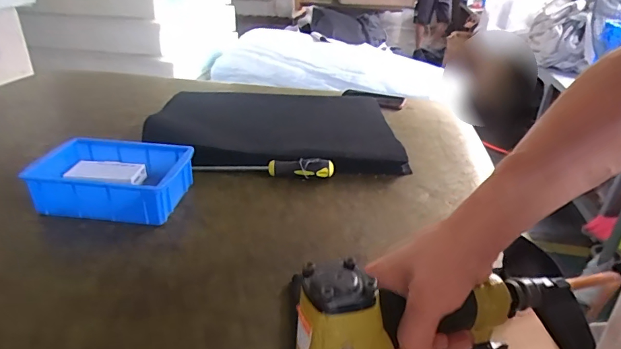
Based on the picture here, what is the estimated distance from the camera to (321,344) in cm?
27.7

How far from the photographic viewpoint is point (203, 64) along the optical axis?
2362 millimetres

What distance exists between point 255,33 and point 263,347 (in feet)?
7.549

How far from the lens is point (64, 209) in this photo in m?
0.572

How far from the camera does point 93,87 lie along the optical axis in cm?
107.5

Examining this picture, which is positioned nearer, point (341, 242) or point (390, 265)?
point (390, 265)

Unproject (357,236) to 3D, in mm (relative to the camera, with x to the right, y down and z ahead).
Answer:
(64, 85, 585)

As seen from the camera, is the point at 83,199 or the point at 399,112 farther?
the point at 399,112

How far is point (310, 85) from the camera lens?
2344 millimetres

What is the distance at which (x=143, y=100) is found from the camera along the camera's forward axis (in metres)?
1.045

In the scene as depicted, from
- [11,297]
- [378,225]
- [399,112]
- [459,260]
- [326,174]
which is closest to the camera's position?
[459,260]

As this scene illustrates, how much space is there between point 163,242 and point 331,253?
0.708 ft

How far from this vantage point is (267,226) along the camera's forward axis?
598 mm

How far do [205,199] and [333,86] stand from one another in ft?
5.672

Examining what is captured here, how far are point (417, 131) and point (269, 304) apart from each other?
602mm

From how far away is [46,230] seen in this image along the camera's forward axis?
0.556 meters

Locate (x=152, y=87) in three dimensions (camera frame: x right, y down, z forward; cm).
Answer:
(-40.8, -22.5, 110.3)

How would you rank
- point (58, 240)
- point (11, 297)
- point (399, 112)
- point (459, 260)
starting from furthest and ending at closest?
point (399, 112), point (58, 240), point (11, 297), point (459, 260)

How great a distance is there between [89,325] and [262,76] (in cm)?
192.4

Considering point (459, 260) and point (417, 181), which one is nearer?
point (459, 260)

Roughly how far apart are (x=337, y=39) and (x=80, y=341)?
100.85 inches

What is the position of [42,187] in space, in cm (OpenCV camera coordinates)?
(-34.8, 1.7, 55.5)

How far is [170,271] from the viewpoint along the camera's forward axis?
1.664ft
